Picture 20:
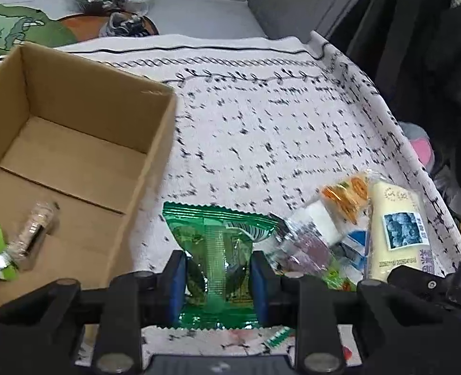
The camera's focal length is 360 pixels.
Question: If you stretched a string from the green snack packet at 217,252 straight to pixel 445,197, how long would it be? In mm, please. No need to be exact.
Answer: 520 millimetres

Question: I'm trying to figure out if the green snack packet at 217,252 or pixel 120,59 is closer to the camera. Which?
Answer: the green snack packet at 217,252

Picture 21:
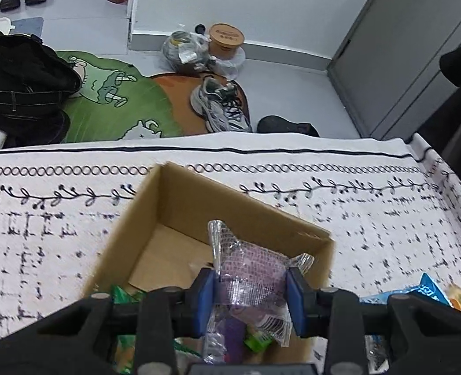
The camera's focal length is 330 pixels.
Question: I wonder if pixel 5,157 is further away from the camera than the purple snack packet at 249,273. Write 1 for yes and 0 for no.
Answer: 1

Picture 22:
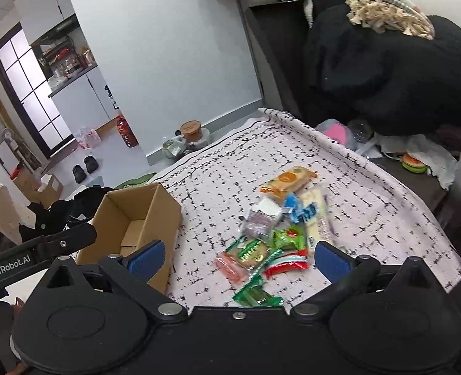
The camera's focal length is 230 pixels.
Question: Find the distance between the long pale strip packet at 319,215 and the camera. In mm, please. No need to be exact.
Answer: 334 millimetres

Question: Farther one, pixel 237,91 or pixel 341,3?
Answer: pixel 237,91

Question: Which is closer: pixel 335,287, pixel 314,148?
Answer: pixel 335,287

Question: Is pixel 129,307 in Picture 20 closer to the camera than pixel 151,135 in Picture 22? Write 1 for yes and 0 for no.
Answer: 1

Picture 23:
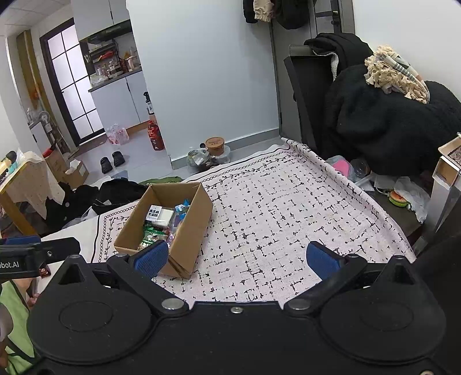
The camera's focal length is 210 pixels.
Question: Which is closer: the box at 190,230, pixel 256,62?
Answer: the box at 190,230

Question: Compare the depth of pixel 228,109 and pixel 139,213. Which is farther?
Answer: pixel 228,109

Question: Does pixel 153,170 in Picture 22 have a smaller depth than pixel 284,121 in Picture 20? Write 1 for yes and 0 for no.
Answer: 0

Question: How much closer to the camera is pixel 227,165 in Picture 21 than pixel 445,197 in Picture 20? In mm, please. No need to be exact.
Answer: 129 millimetres

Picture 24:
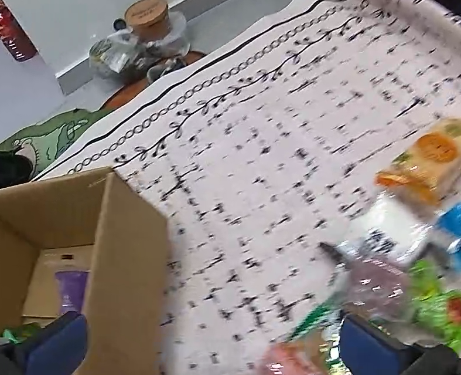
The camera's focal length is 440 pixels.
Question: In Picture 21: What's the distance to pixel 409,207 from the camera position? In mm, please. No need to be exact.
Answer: 424 millimetres

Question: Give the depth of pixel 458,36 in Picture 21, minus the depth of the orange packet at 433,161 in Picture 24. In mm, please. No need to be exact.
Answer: 511 millimetres

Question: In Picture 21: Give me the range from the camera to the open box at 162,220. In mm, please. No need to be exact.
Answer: 319 millimetres

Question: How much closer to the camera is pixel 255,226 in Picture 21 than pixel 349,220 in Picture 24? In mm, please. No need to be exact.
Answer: 53 millimetres

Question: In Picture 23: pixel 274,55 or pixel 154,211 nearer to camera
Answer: pixel 154,211

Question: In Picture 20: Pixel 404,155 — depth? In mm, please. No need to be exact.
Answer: 431 millimetres

